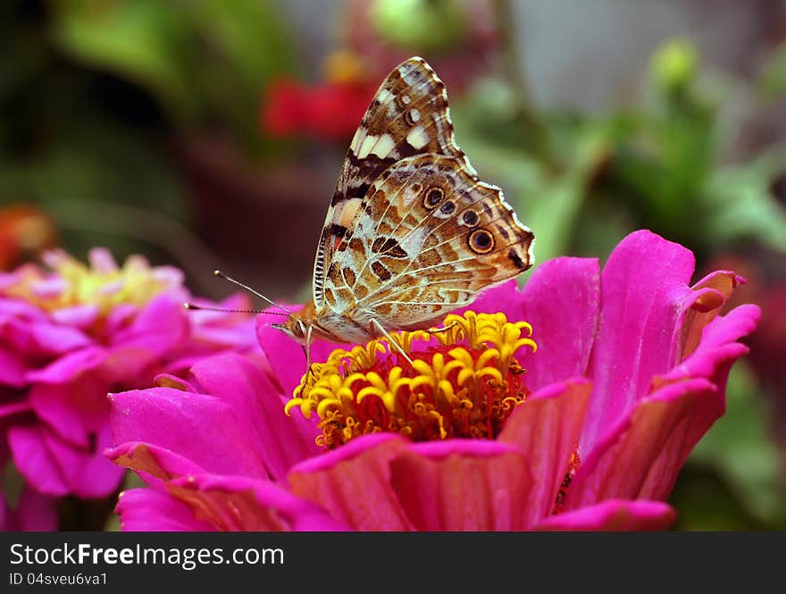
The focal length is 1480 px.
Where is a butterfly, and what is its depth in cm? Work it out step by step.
Location: (407, 223)
Endpoints: (370, 338), (442, 84)
Span in pixels = √((442 - 370)² + (338 - 84)²) = 264 px
Physical span ≈ 3.1 cm
Depth = focal length × physical span / span in pixels = 1480 × 3.1 / 264 = 17.4 cm
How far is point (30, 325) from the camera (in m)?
0.193
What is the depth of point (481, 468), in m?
0.136
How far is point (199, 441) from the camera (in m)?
0.158
